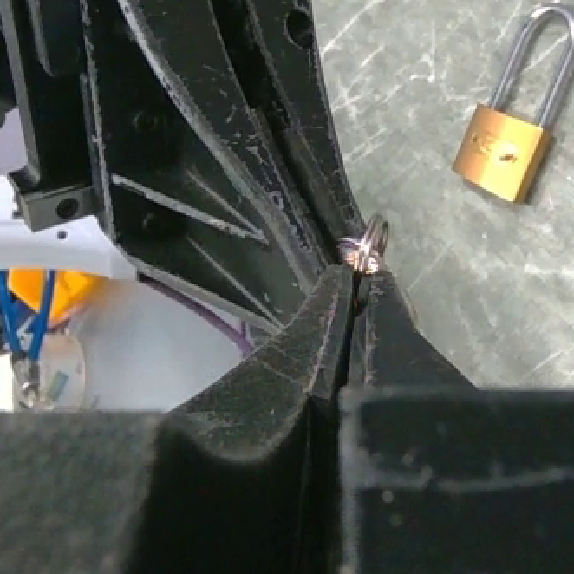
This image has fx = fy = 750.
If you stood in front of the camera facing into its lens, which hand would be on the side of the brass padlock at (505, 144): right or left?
left
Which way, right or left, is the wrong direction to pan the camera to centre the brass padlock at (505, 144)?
left
